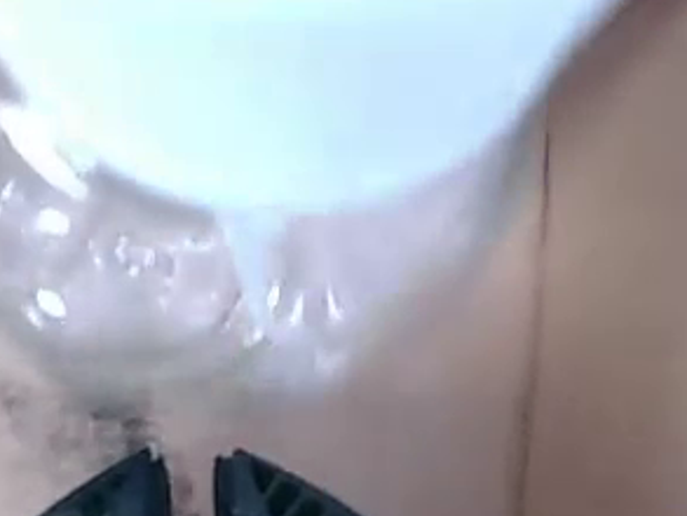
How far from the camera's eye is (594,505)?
128mm

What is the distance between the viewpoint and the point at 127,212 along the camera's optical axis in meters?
0.135

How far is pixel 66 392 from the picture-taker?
5.24 inches

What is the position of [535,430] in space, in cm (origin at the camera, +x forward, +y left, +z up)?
(14.4, -2.6, -2.3)

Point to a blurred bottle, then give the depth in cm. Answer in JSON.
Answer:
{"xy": [78, 245], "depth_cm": 13.4}

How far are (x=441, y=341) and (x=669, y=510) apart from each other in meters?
0.040

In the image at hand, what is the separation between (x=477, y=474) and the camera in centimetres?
14.4

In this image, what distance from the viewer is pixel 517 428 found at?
0.146 m

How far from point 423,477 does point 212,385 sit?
0.031 m

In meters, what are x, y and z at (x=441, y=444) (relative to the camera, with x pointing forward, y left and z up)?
(0.144, -0.013, -0.025)

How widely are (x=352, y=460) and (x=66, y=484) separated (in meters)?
0.038

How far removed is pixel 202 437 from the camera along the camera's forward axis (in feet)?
0.448

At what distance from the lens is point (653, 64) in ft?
0.425

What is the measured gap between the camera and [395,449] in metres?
0.142
